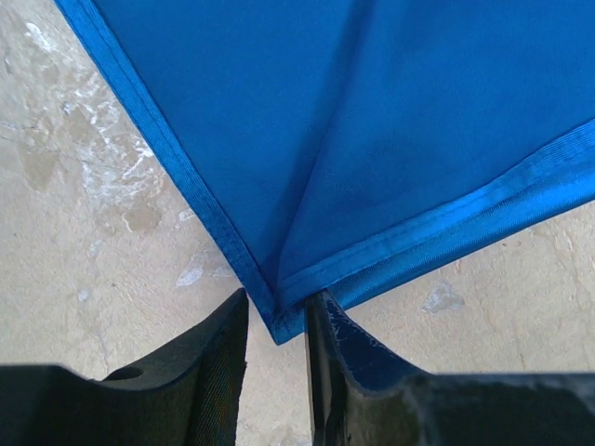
The lateral move that lines the hand up with the napkin at (424, 111) is 4.8 cm right.
Projected onto the approach axis, the distance from the fingertips to the napkin at (424, 111) comes to 3.7 cm.
